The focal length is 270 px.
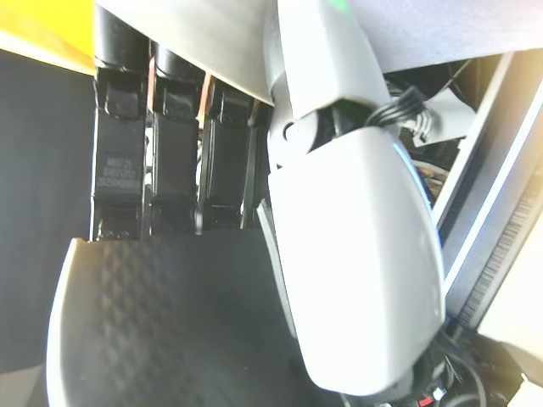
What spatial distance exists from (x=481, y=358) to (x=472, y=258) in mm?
151

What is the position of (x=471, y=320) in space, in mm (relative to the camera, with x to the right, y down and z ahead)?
(312, 160, 410)

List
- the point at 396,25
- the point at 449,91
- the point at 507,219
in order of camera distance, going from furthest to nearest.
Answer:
1. the point at 449,91
2. the point at 507,219
3. the point at 396,25

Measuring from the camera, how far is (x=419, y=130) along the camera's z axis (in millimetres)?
1069

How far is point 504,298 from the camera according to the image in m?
0.383

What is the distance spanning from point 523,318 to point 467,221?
0.164 metres

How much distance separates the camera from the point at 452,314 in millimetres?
434

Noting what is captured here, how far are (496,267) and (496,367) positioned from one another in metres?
0.143

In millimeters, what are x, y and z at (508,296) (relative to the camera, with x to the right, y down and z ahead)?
(347, 114, 379)

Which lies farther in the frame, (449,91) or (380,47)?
(449,91)

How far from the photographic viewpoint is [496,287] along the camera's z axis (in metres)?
0.393

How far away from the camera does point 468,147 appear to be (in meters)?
0.485

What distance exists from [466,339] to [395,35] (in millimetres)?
441

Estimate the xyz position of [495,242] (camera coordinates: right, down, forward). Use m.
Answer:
(0.347, 0.038, 0.406)

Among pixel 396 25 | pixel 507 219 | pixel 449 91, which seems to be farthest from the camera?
pixel 449 91

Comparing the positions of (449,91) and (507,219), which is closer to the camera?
(507,219)

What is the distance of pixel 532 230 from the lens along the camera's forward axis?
0.373m

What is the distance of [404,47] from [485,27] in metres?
0.106

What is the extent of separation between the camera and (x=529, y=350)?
0.348m

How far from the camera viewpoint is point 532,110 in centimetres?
40.0

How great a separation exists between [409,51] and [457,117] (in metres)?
0.929

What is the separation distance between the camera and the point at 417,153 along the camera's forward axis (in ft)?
6.099
